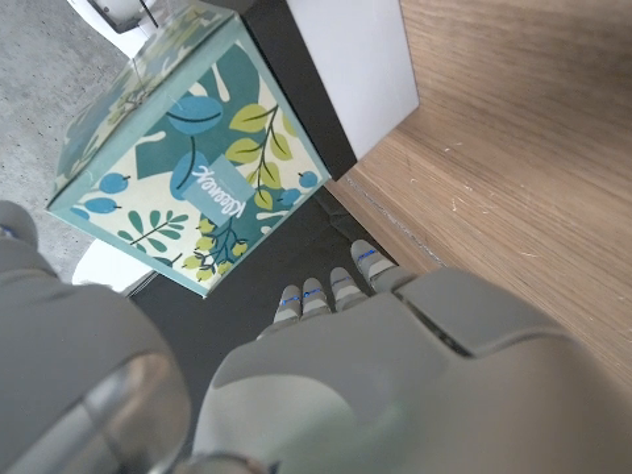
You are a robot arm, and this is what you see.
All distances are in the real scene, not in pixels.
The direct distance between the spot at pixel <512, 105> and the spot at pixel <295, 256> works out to 76.9 centimeters.
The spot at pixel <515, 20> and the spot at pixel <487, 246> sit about 19.4 centimeters from each other.
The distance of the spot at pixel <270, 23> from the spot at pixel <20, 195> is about 101.7 centimeters.
